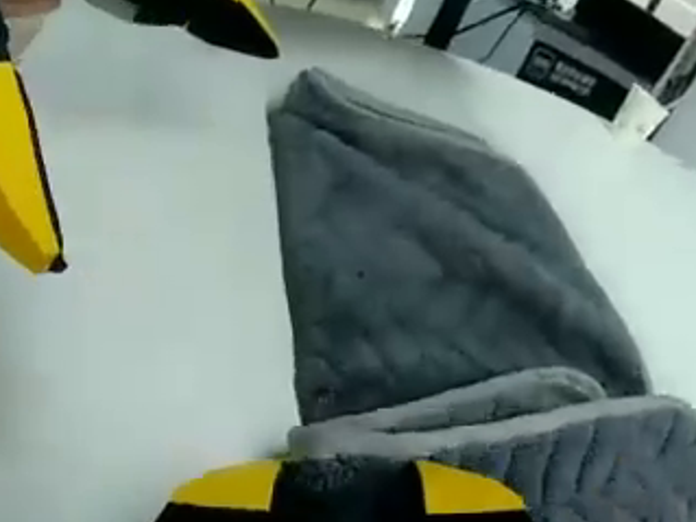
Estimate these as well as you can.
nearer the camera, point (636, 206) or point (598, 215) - point (598, 215)
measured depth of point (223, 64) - 292 mm
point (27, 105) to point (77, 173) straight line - 111 mm
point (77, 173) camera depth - 176 mm
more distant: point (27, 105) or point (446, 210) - point (446, 210)
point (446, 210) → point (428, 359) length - 85 mm
